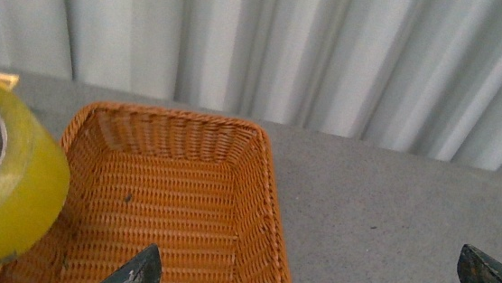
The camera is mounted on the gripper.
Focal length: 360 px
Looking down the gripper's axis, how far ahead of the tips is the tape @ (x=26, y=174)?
9.5cm
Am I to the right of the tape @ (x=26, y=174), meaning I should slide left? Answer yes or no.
yes
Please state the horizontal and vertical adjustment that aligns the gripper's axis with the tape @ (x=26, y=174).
14.6cm left and 3.1cm down
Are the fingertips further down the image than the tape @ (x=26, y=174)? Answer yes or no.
yes
